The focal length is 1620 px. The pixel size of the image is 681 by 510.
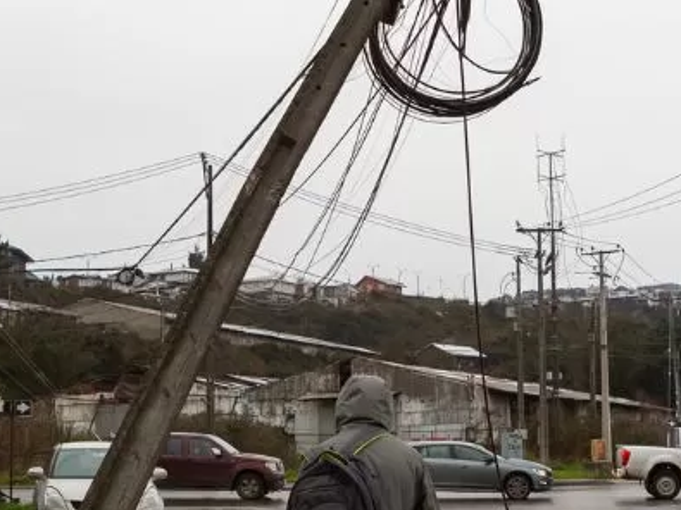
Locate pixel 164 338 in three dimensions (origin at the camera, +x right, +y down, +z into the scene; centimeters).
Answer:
(-99, 47, 931)

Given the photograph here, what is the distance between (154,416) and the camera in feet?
29.7

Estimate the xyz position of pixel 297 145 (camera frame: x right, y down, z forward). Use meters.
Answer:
(-0.24, -0.63, 9.28)

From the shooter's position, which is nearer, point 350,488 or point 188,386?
point 350,488

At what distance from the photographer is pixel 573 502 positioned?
117 ft

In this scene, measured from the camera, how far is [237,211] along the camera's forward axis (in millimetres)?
9187

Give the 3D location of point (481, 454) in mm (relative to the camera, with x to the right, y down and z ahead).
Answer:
(3210, 4476, 36889)

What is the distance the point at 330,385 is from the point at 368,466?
65.1 m

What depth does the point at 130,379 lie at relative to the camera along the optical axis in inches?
2685

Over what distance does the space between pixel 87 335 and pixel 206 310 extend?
68.7 metres

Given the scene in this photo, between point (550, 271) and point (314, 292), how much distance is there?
53.3 metres

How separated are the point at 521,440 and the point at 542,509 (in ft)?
73.1

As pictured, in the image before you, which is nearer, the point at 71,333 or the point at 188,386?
the point at 188,386

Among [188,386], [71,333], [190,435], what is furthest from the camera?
[71,333]

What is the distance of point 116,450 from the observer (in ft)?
29.7

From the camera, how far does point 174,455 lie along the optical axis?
37.5 meters

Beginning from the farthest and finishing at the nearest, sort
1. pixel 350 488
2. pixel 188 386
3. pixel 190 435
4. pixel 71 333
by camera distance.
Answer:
pixel 71 333 → pixel 190 435 → pixel 188 386 → pixel 350 488

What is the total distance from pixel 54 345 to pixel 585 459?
23.4 metres

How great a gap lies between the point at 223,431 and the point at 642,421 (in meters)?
27.7

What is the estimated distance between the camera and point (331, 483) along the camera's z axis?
21.4 ft

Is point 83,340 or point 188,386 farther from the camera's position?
point 83,340

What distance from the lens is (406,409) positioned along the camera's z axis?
72.4 m

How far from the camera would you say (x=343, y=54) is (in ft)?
30.4
